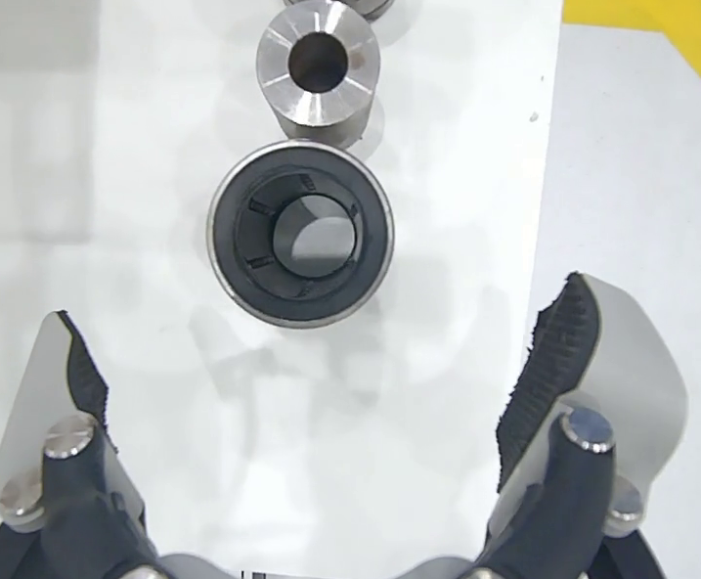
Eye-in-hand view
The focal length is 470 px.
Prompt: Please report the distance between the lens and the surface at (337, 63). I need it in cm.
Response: 14.2 centimeters.

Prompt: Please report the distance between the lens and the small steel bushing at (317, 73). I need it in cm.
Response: 14.3 centimeters.

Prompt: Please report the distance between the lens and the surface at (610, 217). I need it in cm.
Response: 78.3 centimeters.

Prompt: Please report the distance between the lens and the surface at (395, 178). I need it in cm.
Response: 19.0 centimeters.

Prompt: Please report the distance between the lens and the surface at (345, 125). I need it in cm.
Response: 14.8 centimeters.

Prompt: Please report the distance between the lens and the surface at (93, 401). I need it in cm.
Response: 9.2 centimeters.

